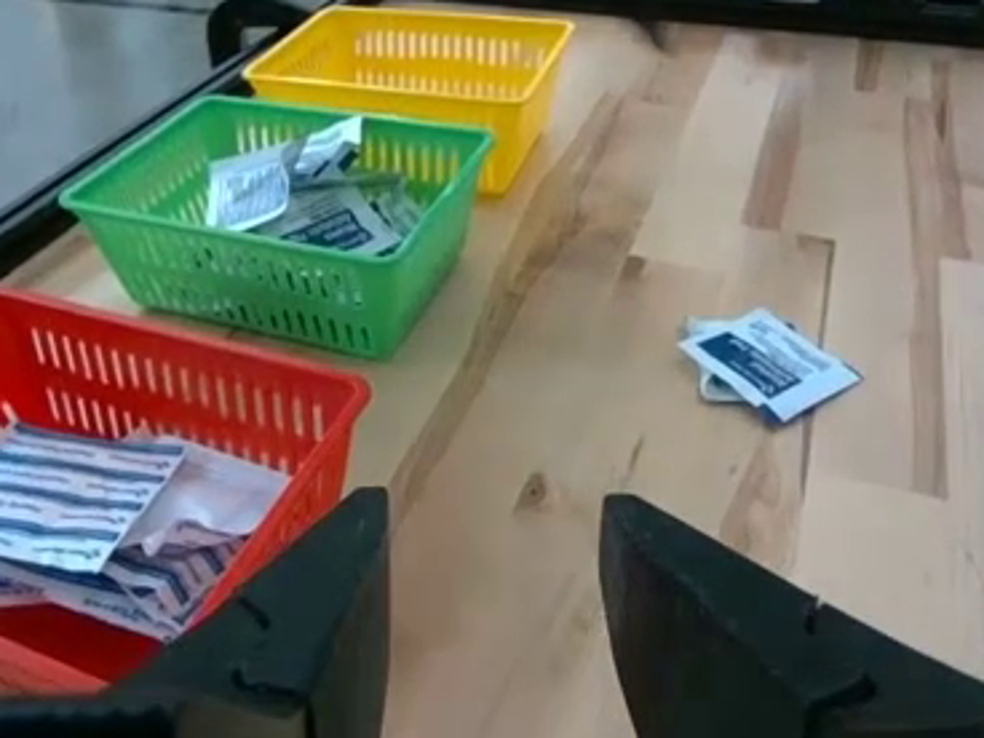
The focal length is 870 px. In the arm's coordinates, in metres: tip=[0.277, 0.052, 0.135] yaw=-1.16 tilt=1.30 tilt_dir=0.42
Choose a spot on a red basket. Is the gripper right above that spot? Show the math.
Red basket: pixel (38, 359)
Spot straight below the gripper: below the picture
Gap right in the picture ≈ -0.148 m
Gap up in the picture ≈ 0.170 m
Picture right, in the arm's axes = (cos(yaw), sin(yaw)) = (cos(-1.16), sin(-1.16)) = (0.399, -0.917)
Picture up, in the arm's axes = (-sin(yaw), cos(yaw)) = (0.917, 0.399)
Move = gap right × picture right + gap up × picture up = -0.148 × (0.399, -0.917) + 0.170 × (0.917, 0.399) = (0.097, 0.204) m
Goal = tip + move = (0.277, 0.052) + (0.097, 0.204) = (0.374, 0.256) m
Length of the move = √(0.097² + 0.204²) = 0.226 m
Lined up (within 0.02 m)? 0.226 ≥ 0.02, so no
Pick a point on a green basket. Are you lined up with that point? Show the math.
Green basket: pixel (338, 300)
Spot straight below the gripper: below the picture
Gap right in the picture ≈ -0.045 m
Gap up in the picture ≈ 0.204 m
Picture right, in the arm's axes = (cos(yaw), sin(yaw)) = (cos(-1.16), sin(-1.16)) = (0.399, -0.917)
Picture up, in the arm's axes = (-sin(yaw), cos(yaw)) = (0.917, 0.399)
Move = gap right × picture right + gap up × picture up = -0.045 × (0.399, -0.917) + 0.204 × (0.917, 0.399) = (0.169, 0.123) m
Goal = tip + move = (0.277, 0.052) + (0.169, 0.123) = (0.446, 0.175) m
Length of the move = √(0.169² + 0.123²) = 0.209 m
Lined up (within 0.02 m)? 0.209 ≥ 0.02, so no
